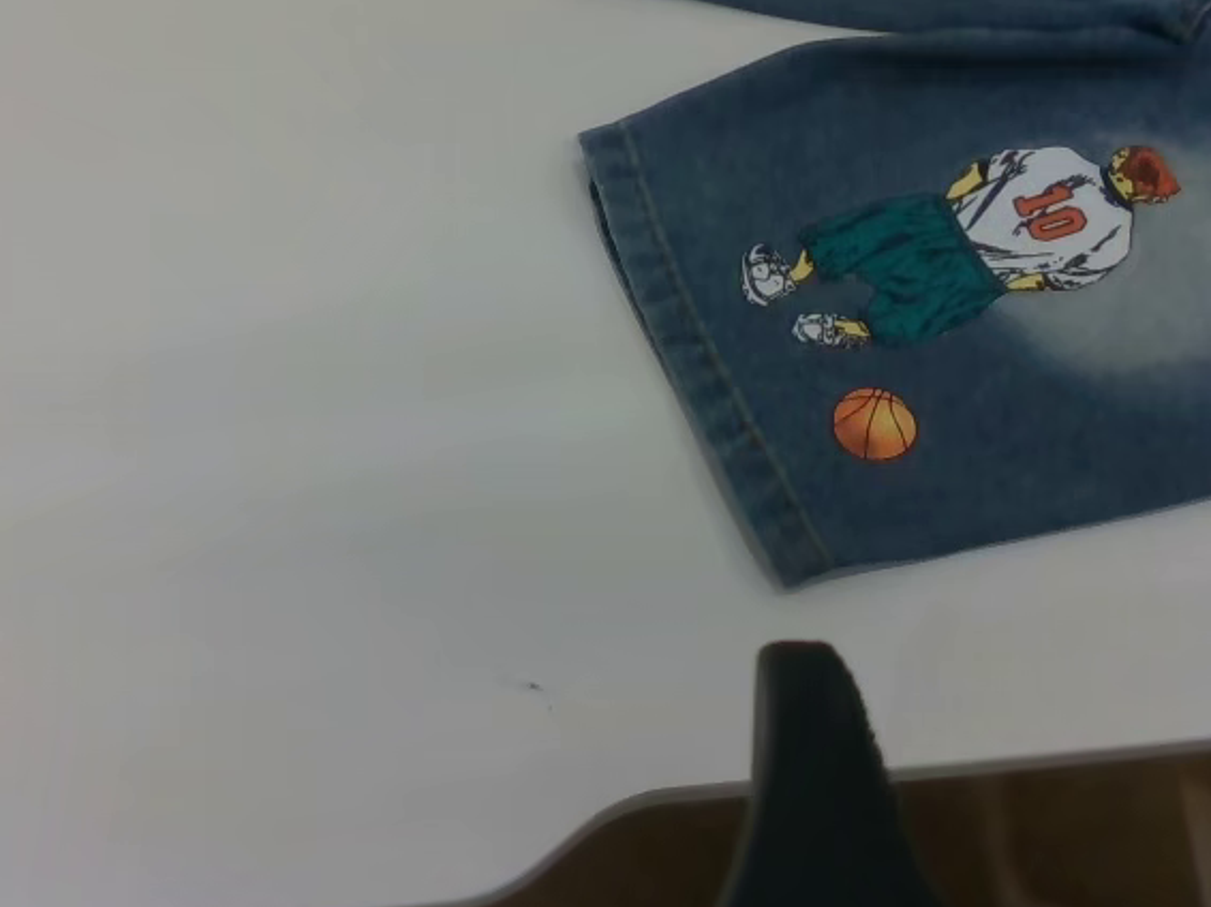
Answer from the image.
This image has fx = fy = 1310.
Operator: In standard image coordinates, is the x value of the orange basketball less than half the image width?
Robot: no
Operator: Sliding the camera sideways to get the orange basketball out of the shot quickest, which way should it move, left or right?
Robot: left
